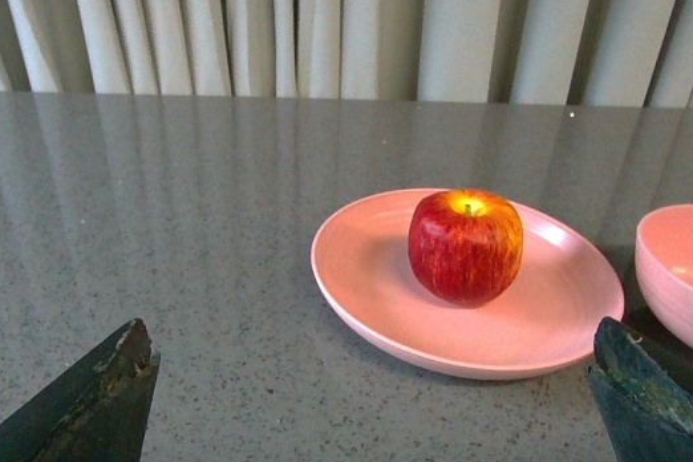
- Suppose someone pokes the bowl seen at 689,243 so it slides left in the picture; does it go toward the centre or away from the centre of the frame?
= toward the centre
- Reading the photo right to left like a line of Arabic text, do you come to the bowl seen at 689,243 after or before the photo's centre?
= before
- When the gripper slides sideways to push the apple, which side of the gripper leads, left or right, from the camera's view?
= right
- Which gripper side, right or left, should face the apple for a sideways push, as the camera sees it?
= right
